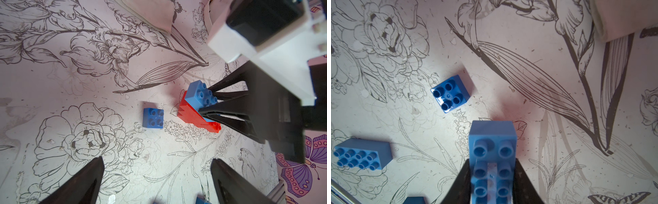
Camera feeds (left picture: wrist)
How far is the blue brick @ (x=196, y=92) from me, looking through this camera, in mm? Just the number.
166
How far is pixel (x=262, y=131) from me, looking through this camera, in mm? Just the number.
115
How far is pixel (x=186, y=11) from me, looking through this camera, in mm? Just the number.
301
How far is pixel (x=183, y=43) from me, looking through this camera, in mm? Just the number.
281
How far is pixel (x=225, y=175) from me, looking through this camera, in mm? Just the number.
78
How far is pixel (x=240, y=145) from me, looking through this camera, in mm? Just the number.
374
